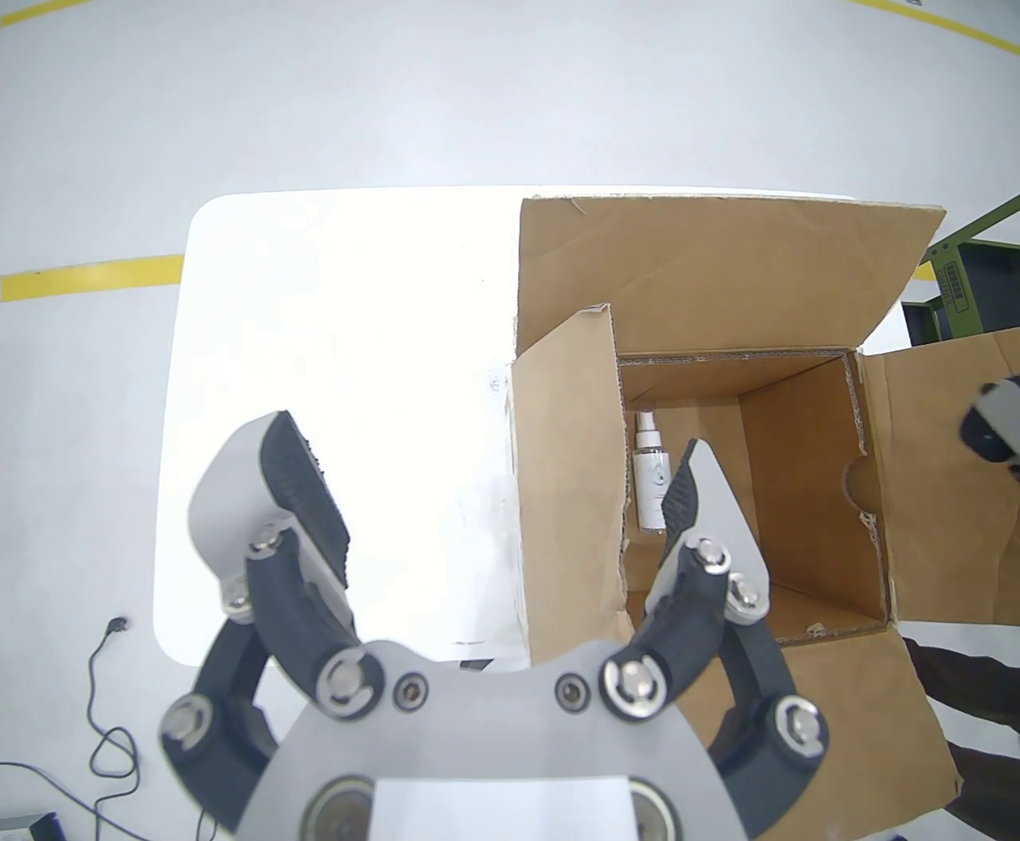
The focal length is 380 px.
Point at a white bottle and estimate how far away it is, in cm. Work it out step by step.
Location: (653, 474)
Edges: (649, 411), (655, 531)
Size in pixels = √((655 − 649)² + (531 − 411)²) = 120 px
Actual size ≈ 13.5 cm
Depth = focal length × actual size ÷ size in pixels = 380 × 13.5 ÷ 120 = 42.8 cm
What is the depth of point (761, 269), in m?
0.259
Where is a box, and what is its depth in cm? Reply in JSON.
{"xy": [727, 314], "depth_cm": 28.6}
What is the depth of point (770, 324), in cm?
29.6
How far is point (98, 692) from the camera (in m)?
0.398
